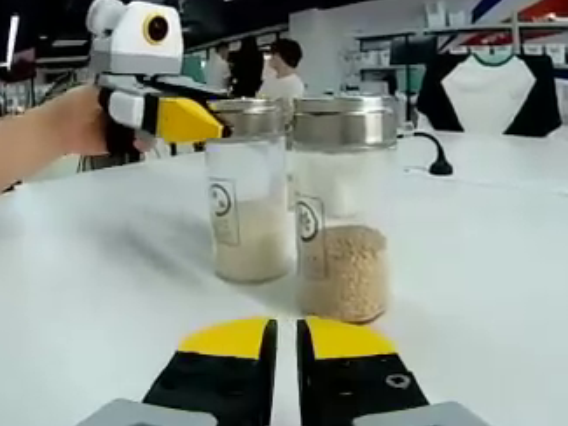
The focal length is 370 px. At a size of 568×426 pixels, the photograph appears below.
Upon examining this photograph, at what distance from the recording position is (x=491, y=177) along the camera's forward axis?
1.602ft

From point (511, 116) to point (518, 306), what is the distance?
3.246 ft

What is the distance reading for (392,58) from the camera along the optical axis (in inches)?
154.05

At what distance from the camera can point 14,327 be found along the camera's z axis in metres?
0.180

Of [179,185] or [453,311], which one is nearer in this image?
[453,311]

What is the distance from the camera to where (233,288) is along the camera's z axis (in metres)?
0.249

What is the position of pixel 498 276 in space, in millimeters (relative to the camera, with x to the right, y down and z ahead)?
(151, 51, 228)

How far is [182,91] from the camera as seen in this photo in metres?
0.293

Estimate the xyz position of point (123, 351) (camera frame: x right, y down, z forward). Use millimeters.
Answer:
(-86, 78, 177)

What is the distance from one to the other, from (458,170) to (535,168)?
14.7 cm

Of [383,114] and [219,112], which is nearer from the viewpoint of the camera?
[383,114]

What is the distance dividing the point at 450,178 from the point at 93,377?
0.500 metres

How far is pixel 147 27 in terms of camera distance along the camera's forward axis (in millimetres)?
263

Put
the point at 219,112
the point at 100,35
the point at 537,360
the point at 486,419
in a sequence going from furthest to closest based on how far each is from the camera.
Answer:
the point at 100,35 > the point at 219,112 > the point at 537,360 > the point at 486,419

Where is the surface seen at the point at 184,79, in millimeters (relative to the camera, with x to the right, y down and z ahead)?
(-93, -121, 314)

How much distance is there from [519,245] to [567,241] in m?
0.050

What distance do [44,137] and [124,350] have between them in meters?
0.221

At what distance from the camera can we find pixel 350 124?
16.4 cm

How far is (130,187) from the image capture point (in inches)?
20.80

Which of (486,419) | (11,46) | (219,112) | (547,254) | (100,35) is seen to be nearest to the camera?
(486,419)

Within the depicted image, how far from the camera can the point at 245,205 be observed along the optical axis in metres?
0.230

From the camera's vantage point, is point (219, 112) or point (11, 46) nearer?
point (219, 112)

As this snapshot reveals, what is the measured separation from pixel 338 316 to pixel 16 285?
0.237 m
